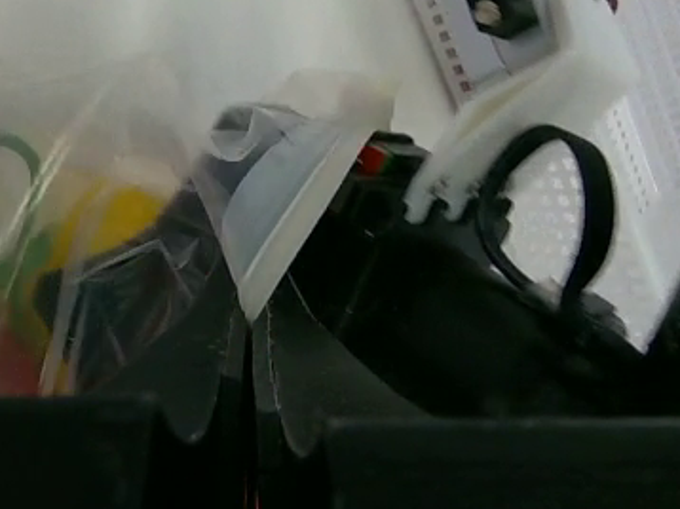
distance camera to point column 162, row 99 (centimeters):
32.3
nearest to cam (point column 426, row 232|point column 6, row 16):
point column 426, row 232
depth to point column 660, row 225 (centimeters):
58.9
camera range to point column 183, row 92 (centimeters):
33.1
Euclidean distance point column 162, row 99 to point column 6, row 16 (centimeters):
7.6
camera range to point column 46, row 282 (centimeters):
25.5
range to point column 84, row 185 (centimeters):
29.1
point column 84, row 185 distance from point column 660, row 225 (centimeters):
45.3
